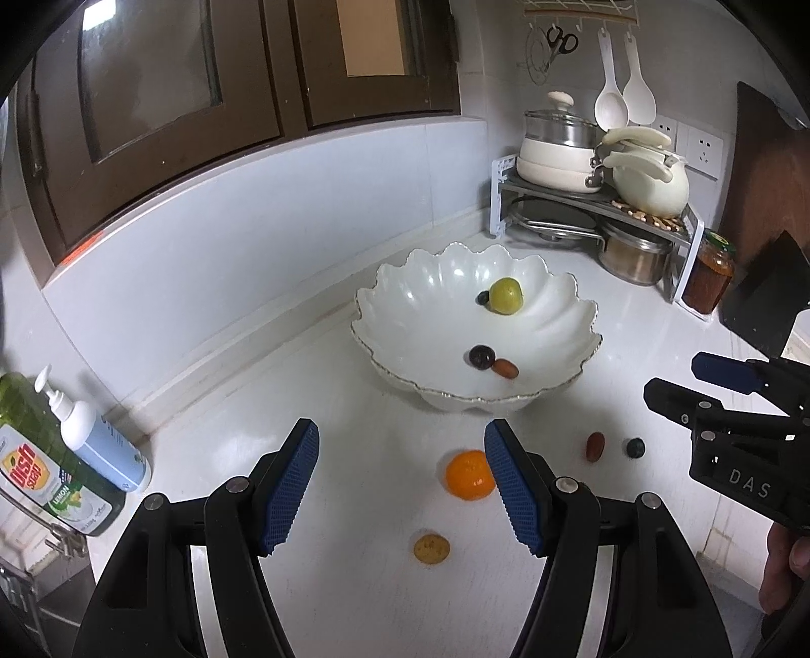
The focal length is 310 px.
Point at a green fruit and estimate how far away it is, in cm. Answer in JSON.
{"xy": [504, 296], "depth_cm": 38.1}
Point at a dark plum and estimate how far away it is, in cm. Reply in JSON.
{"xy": [482, 357], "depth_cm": 32.8}
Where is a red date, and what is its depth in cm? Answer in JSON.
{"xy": [595, 446], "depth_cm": 24.5}
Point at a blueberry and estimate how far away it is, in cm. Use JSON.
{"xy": [636, 448], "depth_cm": 23.2}
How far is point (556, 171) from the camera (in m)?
0.426
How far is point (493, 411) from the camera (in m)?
0.277
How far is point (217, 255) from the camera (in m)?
0.313
